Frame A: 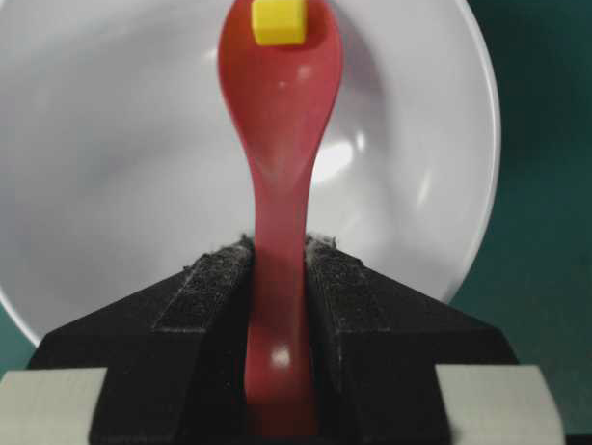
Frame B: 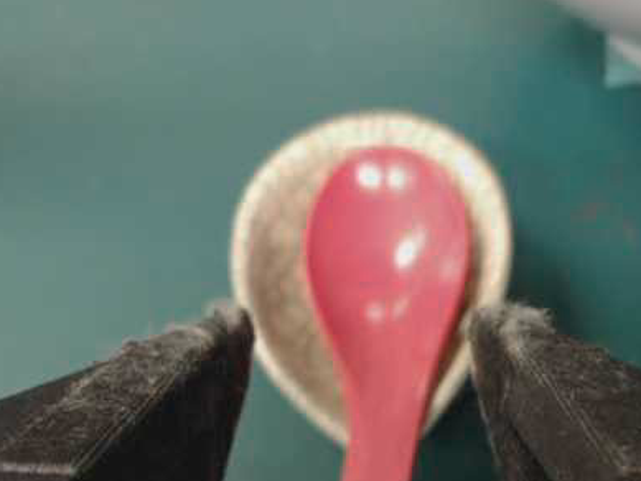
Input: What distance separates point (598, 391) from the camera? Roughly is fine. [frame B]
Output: around 11 centimeters
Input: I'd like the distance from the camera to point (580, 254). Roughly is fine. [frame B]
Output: around 25 centimeters
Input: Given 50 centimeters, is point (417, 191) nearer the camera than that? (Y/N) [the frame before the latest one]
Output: Y
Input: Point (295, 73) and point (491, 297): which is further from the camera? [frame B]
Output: point (295, 73)
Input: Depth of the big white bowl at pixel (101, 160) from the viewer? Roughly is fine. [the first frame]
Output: around 21 centimeters
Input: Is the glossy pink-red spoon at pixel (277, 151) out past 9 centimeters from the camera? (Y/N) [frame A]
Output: Y
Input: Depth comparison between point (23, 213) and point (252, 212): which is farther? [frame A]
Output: point (252, 212)
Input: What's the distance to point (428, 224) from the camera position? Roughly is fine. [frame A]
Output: around 19 centimeters
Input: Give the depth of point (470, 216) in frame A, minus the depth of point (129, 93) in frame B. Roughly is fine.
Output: -14 centimeters
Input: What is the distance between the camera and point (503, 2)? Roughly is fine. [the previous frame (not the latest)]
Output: around 22 centimeters
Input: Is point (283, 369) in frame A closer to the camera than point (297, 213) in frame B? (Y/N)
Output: Y
